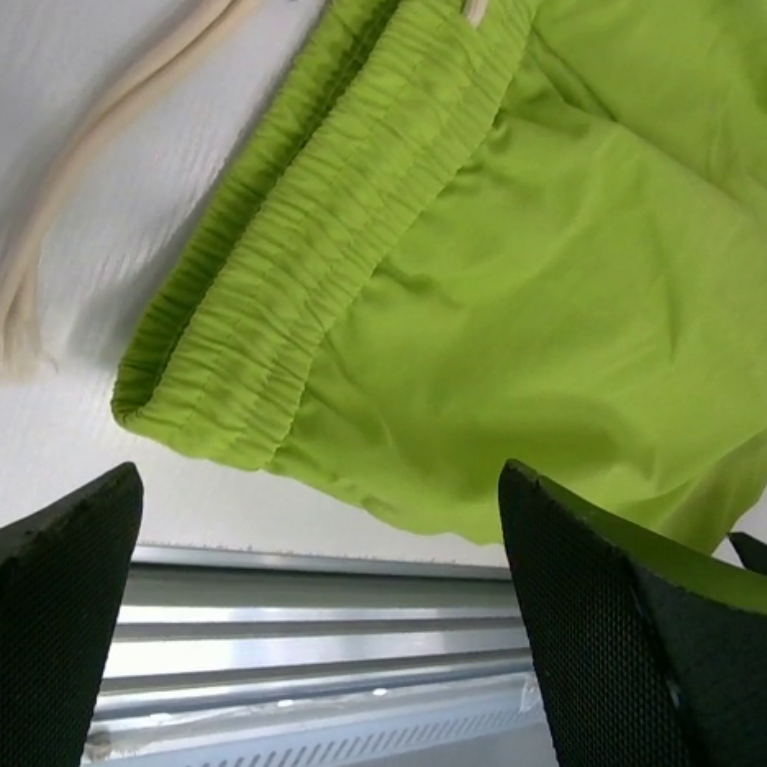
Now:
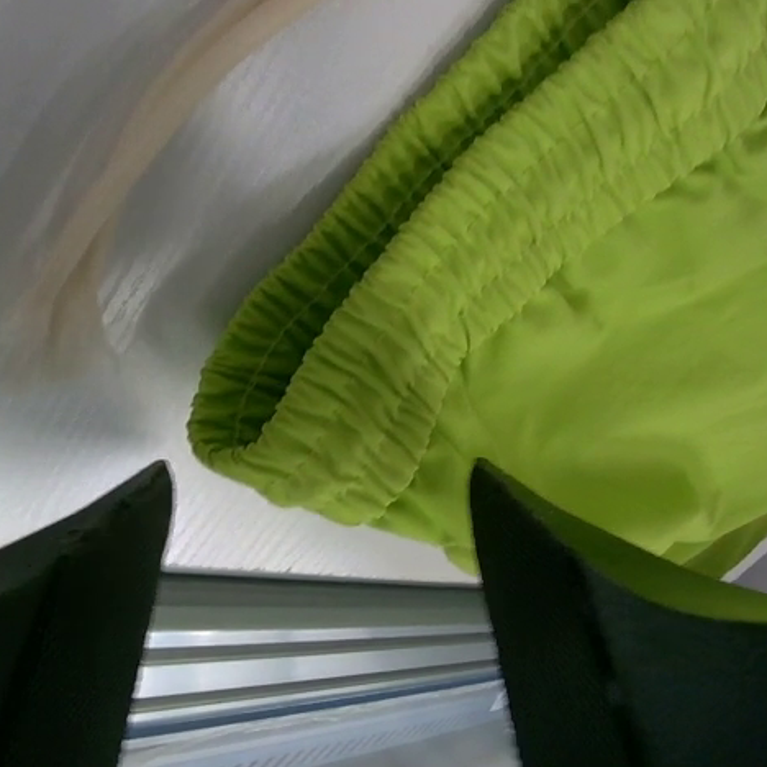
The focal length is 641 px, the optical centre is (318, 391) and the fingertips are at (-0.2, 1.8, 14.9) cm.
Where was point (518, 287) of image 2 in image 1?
[349, 278]
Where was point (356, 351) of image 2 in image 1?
[218, 335]
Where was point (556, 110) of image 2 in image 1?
[328, 150]
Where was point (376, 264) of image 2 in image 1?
[221, 272]
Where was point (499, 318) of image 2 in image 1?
[341, 303]
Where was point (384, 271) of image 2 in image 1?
[227, 276]
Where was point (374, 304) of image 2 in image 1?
[225, 299]
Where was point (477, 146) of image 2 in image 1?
[279, 182]
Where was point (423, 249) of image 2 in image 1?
[256, 258]
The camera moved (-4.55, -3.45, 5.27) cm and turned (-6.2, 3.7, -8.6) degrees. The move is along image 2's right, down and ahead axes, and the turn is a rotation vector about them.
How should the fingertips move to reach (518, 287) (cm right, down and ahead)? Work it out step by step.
Same point in image 1: (349, 278)
Lens distortion: small
With the camera's turn undone = (349, 278) rotated by (6.2, -3.7, 8.6) degrees = (330, 208)
Disparity in x = 330 − 518 = -188 px
Pixels from centre = 330 − 318 = 12 px
Depth = (focal length × move right − pixels from centre × move ahead) / disparity = (641 × (-4.55) − 12 × 5.27) / (-188) = (-2916.55 − 63.24) / (-188) = -2979.79 / (-188) = 15.8 cm
Right of the camera = (x − centre x) × depth / focal length = (518 − 318) × 15.8 / 641 = 4.9 cm
Down from the camera = (y − centre y) × depth / focal length = (287 − 391) × 15.8 / 641 = -2.6 cm
Offset = (right, down, depth) − fingertips = (4.9, -2.6, 15.8) − (-0.2, 1.8, 14.9) = (5.1, -4.4, 0.9) cm
Between the fingers? no
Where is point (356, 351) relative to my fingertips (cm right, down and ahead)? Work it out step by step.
Same point in image 1: (218, 335)
Lens distortion: small
With the camera's turn undone = (218, 335) rotated by (6.2, -3.7, 8.6) degrees = (188, 245)
Disparity in x = 188 − 356 = -168 px
Pixels from centre = 188 − 318 = -130 px
Depth = (focal length × move right − pixels from centre × move ahead) / disparity = (641 × (-4.55) − (-130) × 5.27) / (-168) = (-2916.55 − (-685.1)) / (-168) = -2231.45 / (-168) = 13.3 cm
Right of the camera = (x − centre x) × depth / focal length = (356 − 318) × 13.3 / 641 = 0.8 cm
Down from the camera = (y − centre y) × depth / focal length = (351 − 391) × 13.3 / 641 = -0.8 cm
Offset = (right, down, depth) − fingertips = (0.8, -0.8, 13.3) − (-0.2, 1.8, 14.9) = (1.0, -2.6, -1.6) cm
Between the fingers? no
